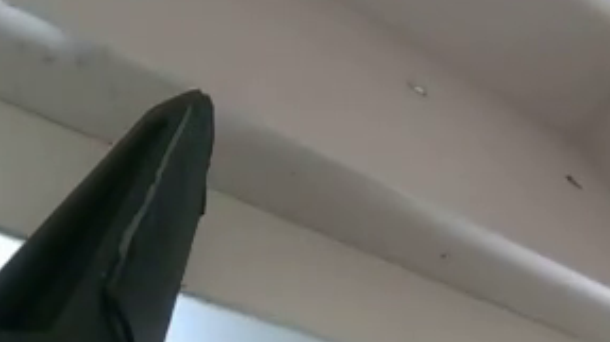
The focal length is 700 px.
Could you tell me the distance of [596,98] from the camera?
28.5 cm

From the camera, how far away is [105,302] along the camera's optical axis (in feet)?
0.29

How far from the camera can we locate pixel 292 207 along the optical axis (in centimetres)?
16.3

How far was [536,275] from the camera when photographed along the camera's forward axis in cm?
17.8

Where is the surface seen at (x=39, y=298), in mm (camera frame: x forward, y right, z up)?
(89, -30, -15)

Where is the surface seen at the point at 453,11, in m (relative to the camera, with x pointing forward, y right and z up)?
(0.267, 0.059, 0.063)

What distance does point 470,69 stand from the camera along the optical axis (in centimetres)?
27.7

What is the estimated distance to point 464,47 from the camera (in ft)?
0.90

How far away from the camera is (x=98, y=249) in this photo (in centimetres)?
9.2

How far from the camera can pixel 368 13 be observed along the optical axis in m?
0.26

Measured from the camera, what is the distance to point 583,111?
287 mm
